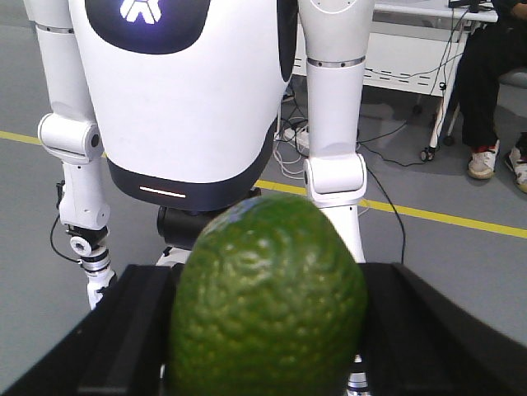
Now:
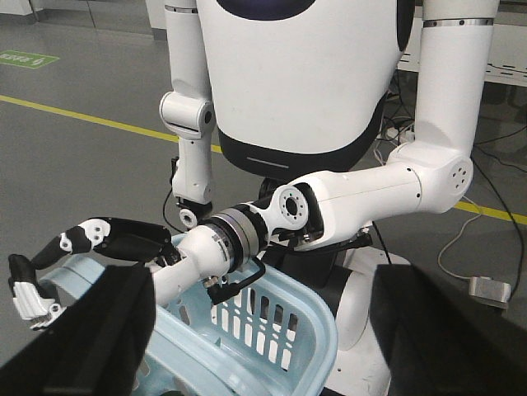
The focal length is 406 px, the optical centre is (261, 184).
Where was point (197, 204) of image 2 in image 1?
[89, 230]
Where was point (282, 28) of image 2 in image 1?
[168, 62]
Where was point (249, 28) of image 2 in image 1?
[132, 60]
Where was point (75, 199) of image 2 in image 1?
out of view
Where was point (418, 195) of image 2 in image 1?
hidden
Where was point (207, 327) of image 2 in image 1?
hidden
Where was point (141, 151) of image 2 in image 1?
[22, 161]
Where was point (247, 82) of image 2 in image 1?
[135, 113]
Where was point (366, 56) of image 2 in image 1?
[254, 90]
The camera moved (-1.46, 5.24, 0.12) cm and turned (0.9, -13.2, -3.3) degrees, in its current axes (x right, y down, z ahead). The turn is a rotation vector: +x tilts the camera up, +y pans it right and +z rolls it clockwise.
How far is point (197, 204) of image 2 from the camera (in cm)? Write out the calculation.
Same point in image 1: (89, 230)
Lens distortion: small
Without the rotation = (89, 230) rotated by (-0.9, 13.2, 3.3) degrees = (189, 226)
Disparity in y = 226 − 204 = 22 px
Pixels from centre = 226 − 184 = 42 px
Depth = (focal length × move down − pixels from centre × move ahead) / disparity = (406 × 5.24 − 42 × 0.12) / 22 = (2127.44 − 5.04) / 22 = 2122.4 / 22 = 96.5 cm
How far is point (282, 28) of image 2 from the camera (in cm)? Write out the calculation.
Same point in image 1: (168, 62)
Lens distortion: small
Without the rotation = (168, 62) rotated by (-0.9, 13.2, 3.3) degrees = (270, 69)
Disparity in y = 69 − 28 = 41 px
Pixels from centre = 69 − 184 = -115 px
Depth = (focal length × move down − pixels from centre × move ahead) / disparity = (406 × 5.24 − (-115) × 0.12) / 41 = (2127.44 − (-13.8)) / 41 = 2141.24 / 41 = 52.2 cm
